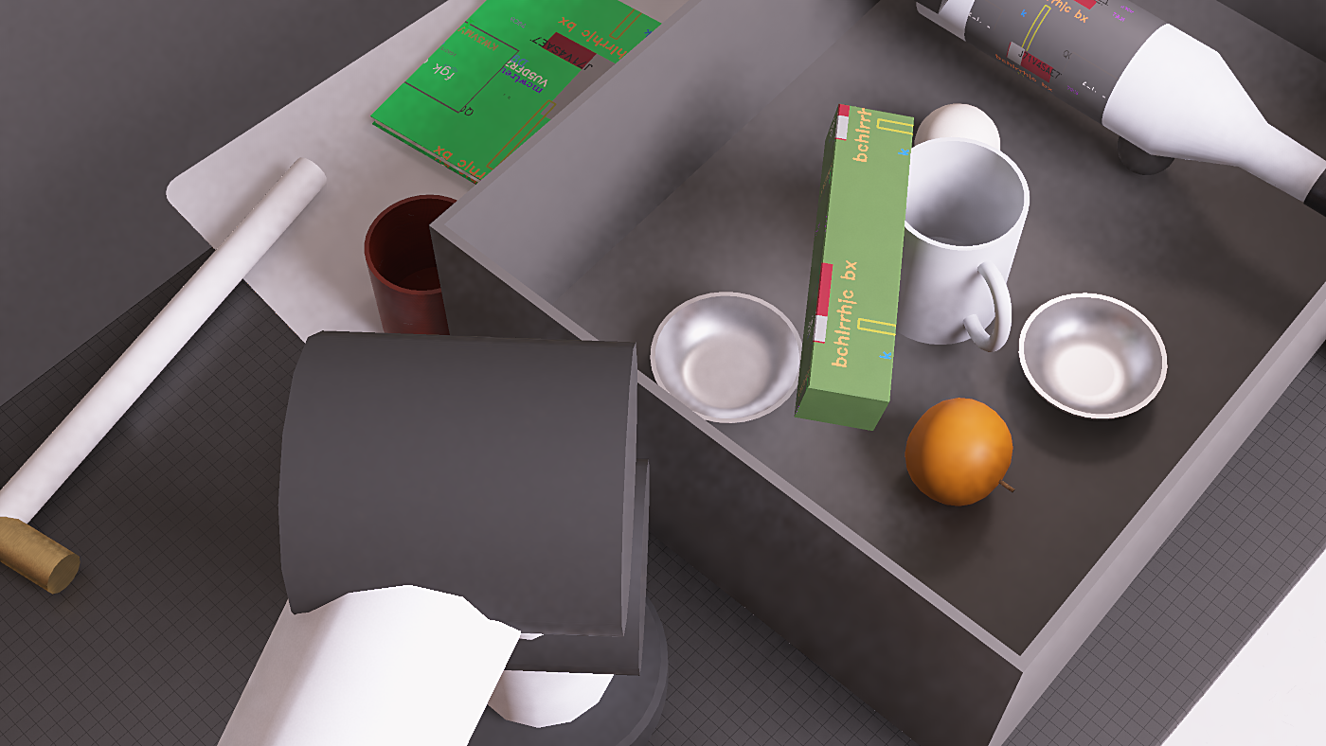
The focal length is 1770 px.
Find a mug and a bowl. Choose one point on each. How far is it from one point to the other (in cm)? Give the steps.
Mug: pixel (959, 212), depth ≈ 114.8 cm
Bowl: pixel (727, 356), depth ≈ 112.7 cm
Difference in the image plane ≈ 17.8 cm
Depth difference = 114.8 - 112.7 = 2.1 cm
Total distance = sqrt(difference in the image plane^2 + depth difference^2) = sqrt(17.8^2 + 2.1^2) = 17.9 cm
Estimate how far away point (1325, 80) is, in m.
1.251
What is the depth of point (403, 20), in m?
1.652
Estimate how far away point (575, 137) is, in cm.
104.2
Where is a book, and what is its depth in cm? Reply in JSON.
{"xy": [507, 78], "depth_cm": 124.3}
